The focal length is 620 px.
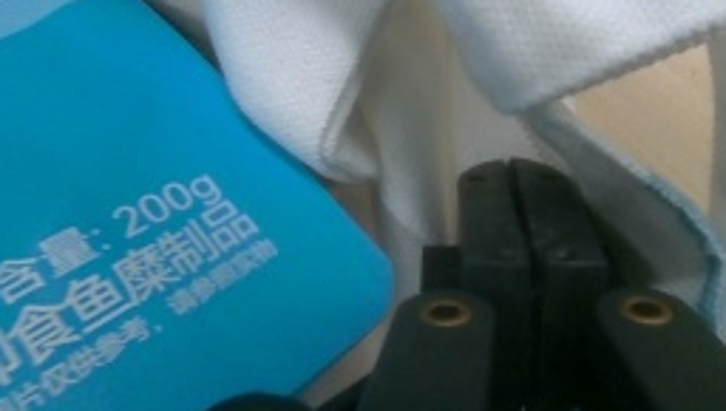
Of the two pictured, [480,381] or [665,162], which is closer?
[480,381]

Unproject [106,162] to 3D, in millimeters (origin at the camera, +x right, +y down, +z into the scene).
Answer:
(-36, -6, 93)

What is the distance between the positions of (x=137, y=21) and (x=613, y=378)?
95 mm

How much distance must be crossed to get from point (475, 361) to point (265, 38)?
1.84 inches

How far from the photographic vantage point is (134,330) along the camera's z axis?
8.2 centimetres

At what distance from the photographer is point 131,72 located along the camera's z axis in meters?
0.104

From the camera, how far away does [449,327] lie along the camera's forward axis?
0.068m

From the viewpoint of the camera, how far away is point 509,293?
7.5cm

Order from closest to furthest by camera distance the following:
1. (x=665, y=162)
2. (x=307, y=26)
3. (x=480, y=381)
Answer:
(x=480, y=381), (x=307, y=26), (x=665, y=162)

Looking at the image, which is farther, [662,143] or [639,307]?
[662,143]

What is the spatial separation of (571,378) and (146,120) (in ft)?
0.235

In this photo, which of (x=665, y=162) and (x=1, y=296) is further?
(x=665, y=162)

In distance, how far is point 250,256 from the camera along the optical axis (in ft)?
0.289

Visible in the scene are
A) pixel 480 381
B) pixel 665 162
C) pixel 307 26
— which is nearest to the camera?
pixel 480 381

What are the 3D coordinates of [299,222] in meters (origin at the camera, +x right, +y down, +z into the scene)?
(-0.009, 0.002, 0.092)

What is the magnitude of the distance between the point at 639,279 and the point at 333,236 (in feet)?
0.143

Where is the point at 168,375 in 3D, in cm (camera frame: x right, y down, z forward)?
(-2.3, 2.0, 8.0)

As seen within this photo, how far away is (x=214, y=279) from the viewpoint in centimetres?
8.6

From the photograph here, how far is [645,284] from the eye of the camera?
0.083 meters

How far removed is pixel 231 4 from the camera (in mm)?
79

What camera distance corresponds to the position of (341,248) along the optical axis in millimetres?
83

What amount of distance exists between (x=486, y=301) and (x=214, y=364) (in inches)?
1.38

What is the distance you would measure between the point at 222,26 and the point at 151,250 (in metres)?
0.031
